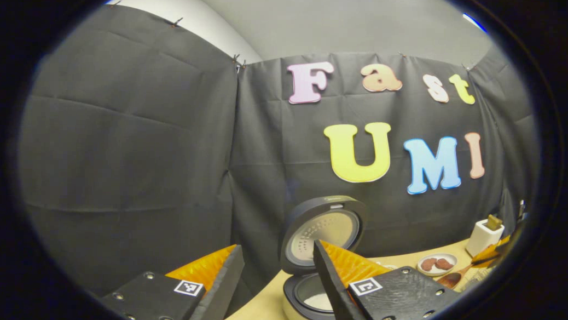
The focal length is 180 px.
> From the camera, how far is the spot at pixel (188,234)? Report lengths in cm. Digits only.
66.8
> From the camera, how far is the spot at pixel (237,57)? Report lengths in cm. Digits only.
127.2
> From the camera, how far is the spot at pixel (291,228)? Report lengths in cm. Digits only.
37.1
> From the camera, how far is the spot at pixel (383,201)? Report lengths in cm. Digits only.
77.0
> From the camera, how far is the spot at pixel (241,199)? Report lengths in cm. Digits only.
96.5
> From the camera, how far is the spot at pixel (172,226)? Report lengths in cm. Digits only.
60.4
